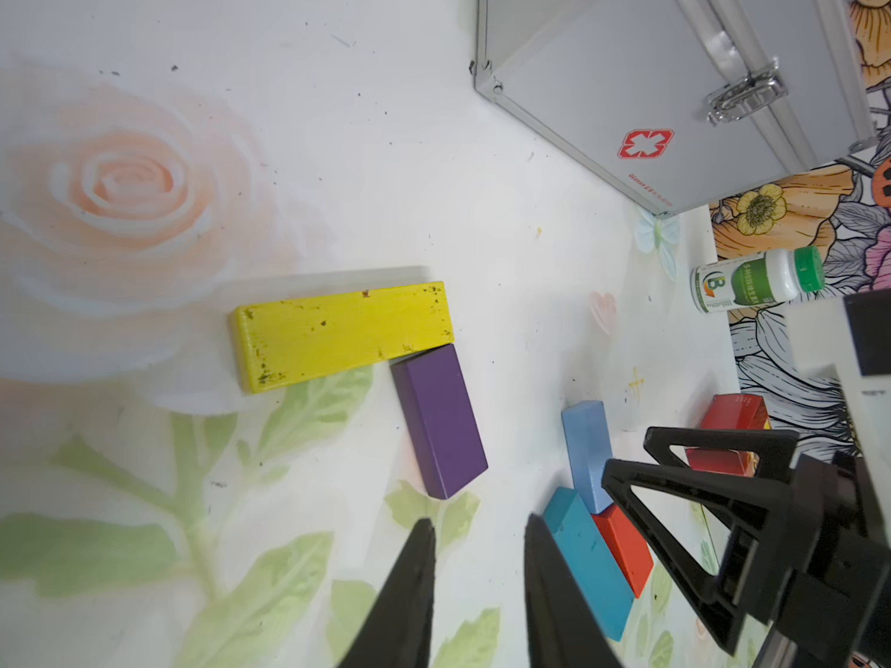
Input: How far left or right of the fingertips is the purple block at pixel <426, 376>?
Output: Looks like 26 millimeters to the left.
Input: Can you tell how far the orange block at pixel <628, 546> is from the camera?
Output: Depth: 266 millimeters.
Input: Does the orange block at pixel <628, 546> lie on the left-hand or right-hand side of the gripper?
Output: The orange block at pixel <628, 546>? right.
Input: What's the distance to the small yellow block at pixel <300, 339> from the camera position?
Output: 149 millimeters or so.
